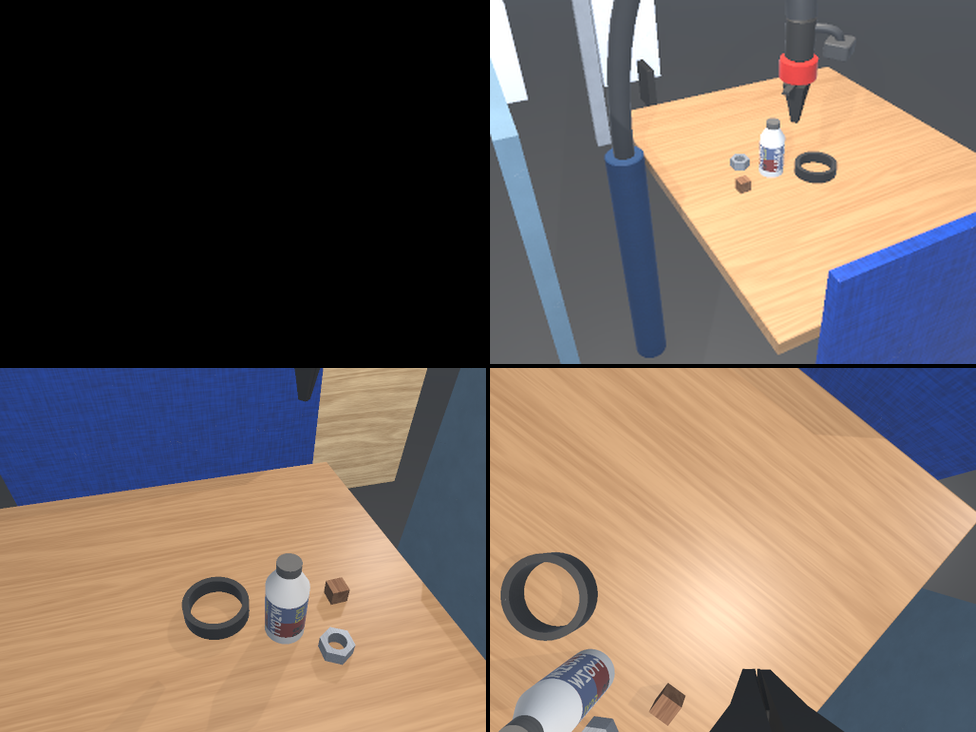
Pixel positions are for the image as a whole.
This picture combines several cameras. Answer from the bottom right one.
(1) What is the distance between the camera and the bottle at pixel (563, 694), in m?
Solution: 0.276
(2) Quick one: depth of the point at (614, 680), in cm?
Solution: 36.5
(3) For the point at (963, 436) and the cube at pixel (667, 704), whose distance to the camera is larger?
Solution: point at (963, 436)
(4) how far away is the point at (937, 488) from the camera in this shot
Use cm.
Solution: 34.6
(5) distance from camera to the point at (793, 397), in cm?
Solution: 34.5
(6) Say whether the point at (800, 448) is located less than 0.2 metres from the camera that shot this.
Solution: no
